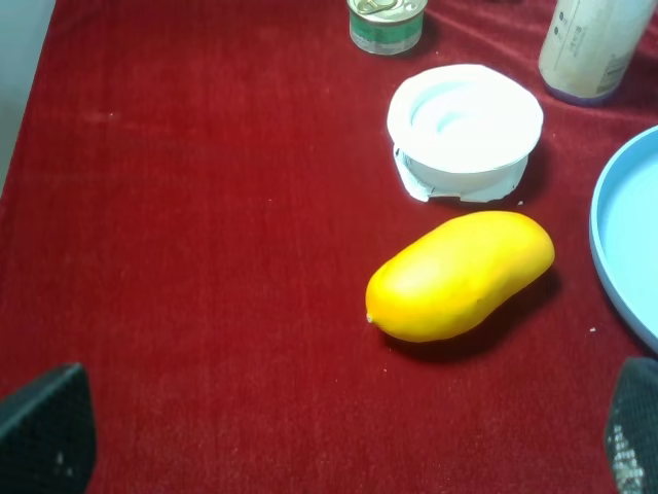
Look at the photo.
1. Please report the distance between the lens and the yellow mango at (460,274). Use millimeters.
342 millimeters
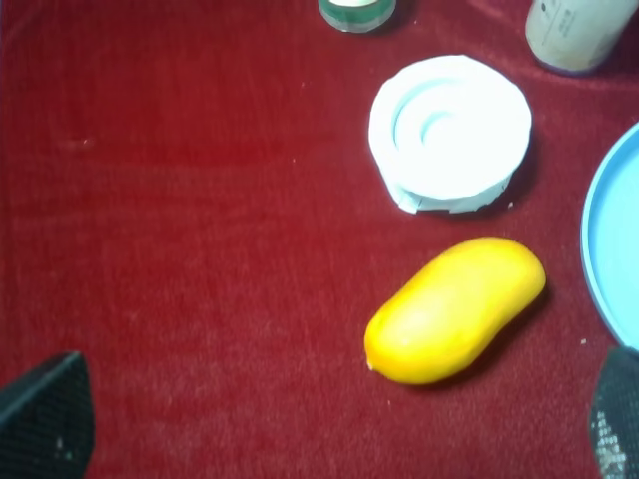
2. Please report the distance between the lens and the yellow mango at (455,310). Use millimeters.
345 millimeters
